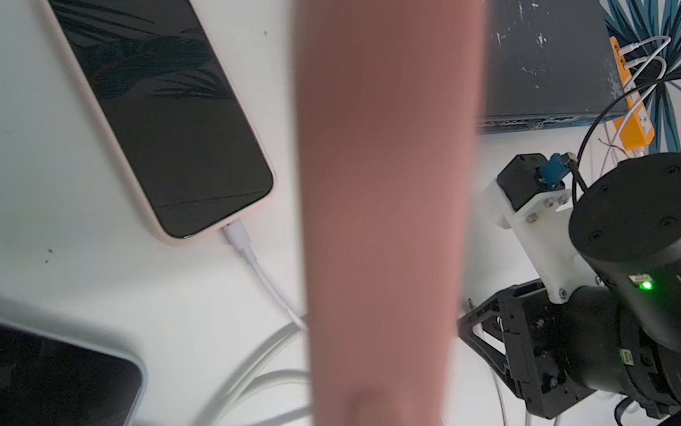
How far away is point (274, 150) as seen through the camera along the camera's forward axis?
265 mm

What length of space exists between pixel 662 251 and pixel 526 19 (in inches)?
12.47

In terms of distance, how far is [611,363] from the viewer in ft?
0.755

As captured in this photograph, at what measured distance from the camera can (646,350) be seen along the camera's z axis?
0.693 feet

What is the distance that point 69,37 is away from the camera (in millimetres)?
204

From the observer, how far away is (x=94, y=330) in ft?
0.663

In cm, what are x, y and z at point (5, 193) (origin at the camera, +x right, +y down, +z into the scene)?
(-15.2, -0.9, 19.1)

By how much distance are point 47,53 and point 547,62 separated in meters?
0.430

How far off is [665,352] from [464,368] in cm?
15.3

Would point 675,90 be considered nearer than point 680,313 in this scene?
No

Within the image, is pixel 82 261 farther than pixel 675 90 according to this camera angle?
No

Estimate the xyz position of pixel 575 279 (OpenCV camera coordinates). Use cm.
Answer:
(15.5, 4.0, 25.7)

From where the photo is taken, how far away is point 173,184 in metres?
0.221

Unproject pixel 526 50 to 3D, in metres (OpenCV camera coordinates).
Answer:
(0.191, -0.156, 0.386)

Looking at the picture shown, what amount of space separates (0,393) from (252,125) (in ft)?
0.550

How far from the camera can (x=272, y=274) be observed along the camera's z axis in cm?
25.4

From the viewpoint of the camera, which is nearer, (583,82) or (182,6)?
(182,6)

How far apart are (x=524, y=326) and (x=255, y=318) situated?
0.563 ft

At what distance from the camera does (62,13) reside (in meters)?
0.203

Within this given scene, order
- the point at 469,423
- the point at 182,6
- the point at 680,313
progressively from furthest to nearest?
the point at 469,423, the point at 182,6, the point at 680,313

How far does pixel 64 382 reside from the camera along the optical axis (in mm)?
186

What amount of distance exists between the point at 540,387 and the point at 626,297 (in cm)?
9.8

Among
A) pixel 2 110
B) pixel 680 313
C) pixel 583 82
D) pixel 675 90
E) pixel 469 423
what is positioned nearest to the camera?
pixel 680 313
